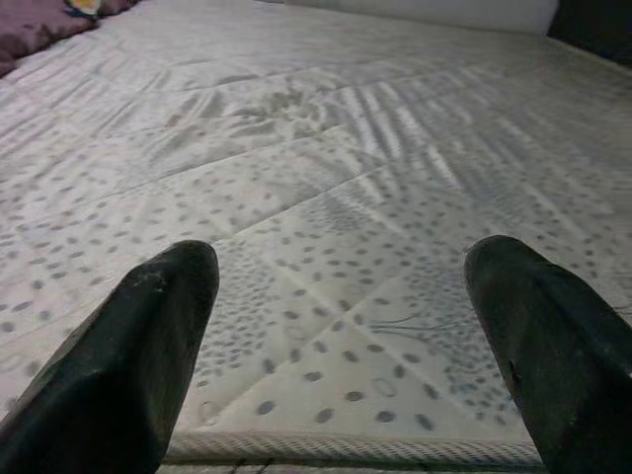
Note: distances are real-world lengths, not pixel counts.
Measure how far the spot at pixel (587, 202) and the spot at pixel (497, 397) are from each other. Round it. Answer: ~28 centimetres
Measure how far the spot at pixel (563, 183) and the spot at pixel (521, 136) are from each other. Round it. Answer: ~13 centimetres
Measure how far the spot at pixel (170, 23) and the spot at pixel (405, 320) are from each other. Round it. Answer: ~83 centimetres
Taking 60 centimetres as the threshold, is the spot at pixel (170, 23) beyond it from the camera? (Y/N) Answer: Y
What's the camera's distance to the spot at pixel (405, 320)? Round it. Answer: ~23 centimetres
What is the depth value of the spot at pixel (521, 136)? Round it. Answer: ~52 centimetres
